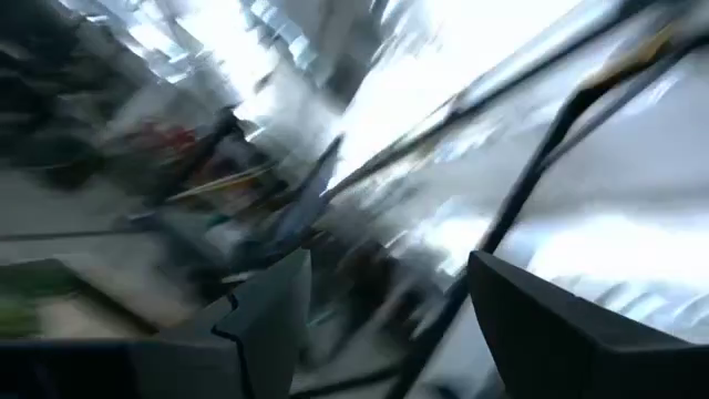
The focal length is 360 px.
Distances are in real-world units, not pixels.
- Euclidean distance the spot at pixel x=296, y=65 to the spot at pixel x=423, y=77: 1.20m
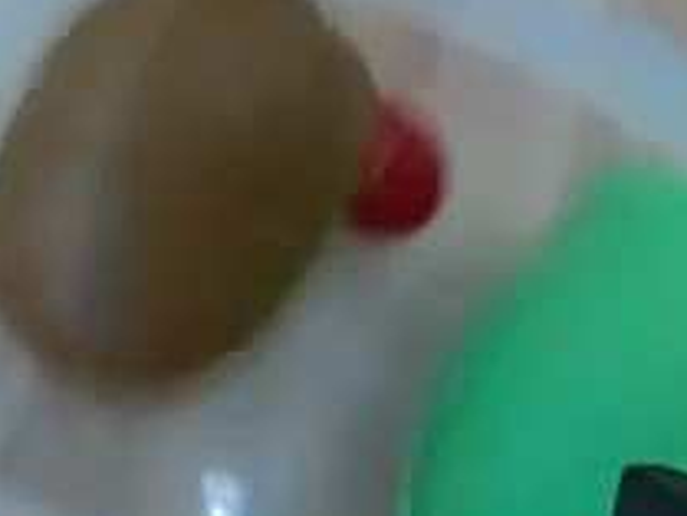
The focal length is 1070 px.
- Euclidean distance the spot at pixel x=165, y=87 to the spot at pixel x=665, y=267: 0.08m
